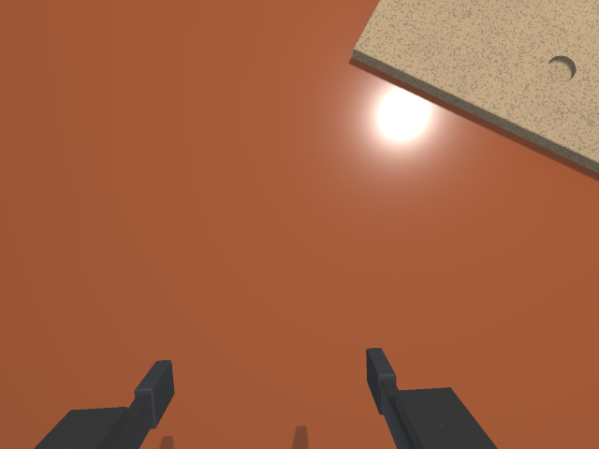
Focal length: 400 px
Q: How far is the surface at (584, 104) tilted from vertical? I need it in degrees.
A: 90
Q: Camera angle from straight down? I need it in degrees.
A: 7
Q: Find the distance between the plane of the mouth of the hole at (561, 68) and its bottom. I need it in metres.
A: 0.004
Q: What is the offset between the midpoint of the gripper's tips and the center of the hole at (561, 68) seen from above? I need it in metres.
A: 0.220
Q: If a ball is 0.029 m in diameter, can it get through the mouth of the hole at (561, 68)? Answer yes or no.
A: no
